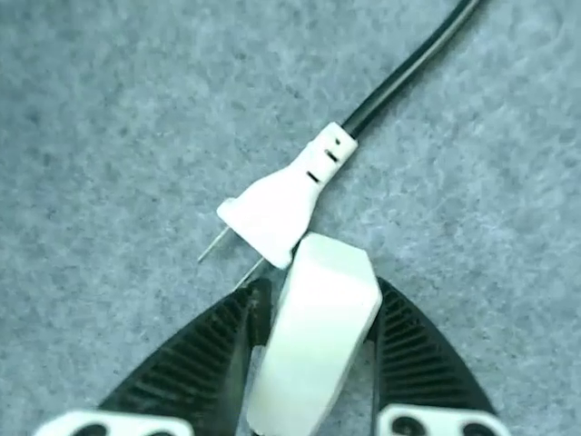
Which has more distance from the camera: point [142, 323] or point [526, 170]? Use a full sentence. Depth comparison of point [526, 170] and point [142, 323]: the farther is point [142, 323].
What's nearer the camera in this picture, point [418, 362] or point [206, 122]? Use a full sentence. Measured from the camera, the closer of point [418, 362] and point [206, 122] is point [418, 362].
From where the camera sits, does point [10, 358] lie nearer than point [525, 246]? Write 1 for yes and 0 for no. 0
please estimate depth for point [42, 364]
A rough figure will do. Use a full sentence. Relative to the camera, point [42, 364] sits at a depth of 142 millimeters.
